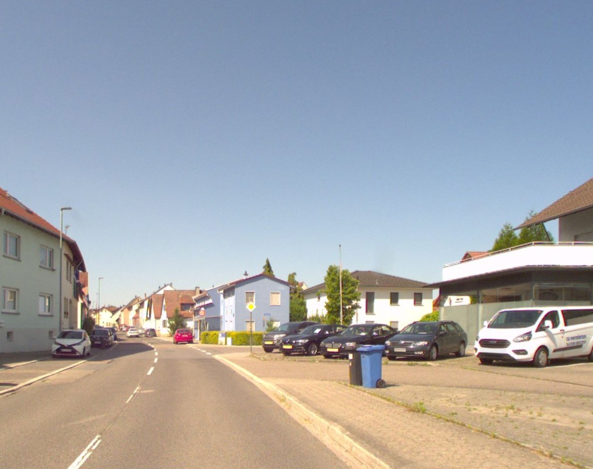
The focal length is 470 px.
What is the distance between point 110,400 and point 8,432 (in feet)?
10.0

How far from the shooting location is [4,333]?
21.0 metres

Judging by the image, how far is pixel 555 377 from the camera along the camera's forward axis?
13.4 meters

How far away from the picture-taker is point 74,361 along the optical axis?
64.2ft

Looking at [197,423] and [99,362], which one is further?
[99,362]

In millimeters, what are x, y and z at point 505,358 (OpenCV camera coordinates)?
(6645, 4149, 16979)

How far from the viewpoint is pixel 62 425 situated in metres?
6.53

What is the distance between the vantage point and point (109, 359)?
21.8 metres

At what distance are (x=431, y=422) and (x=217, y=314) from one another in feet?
162

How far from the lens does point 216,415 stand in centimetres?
767

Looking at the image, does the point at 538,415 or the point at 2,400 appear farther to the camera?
the point at 2,400

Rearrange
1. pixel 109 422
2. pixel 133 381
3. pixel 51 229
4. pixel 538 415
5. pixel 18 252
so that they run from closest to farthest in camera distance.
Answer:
1. pixel 109 422
2. pixel 538 415
3. pixel 133 381
4. pixel 18 252
5. pixel 51 229

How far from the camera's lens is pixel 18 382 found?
11669 mm

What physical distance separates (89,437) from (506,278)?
69.4ft

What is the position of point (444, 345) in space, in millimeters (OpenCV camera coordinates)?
(5403, 4285, 19195)

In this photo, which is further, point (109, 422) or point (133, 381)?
point (133, 381)

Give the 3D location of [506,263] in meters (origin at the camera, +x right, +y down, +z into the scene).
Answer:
(8.95, 1.51, 23.77)

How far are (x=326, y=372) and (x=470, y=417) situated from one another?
805 centimetres

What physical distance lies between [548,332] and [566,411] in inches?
403

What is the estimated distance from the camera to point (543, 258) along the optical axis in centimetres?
2198

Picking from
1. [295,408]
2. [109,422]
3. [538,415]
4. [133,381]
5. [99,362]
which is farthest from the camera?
[99,362]

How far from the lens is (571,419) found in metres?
6.93

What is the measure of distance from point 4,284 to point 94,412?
17.7 meters
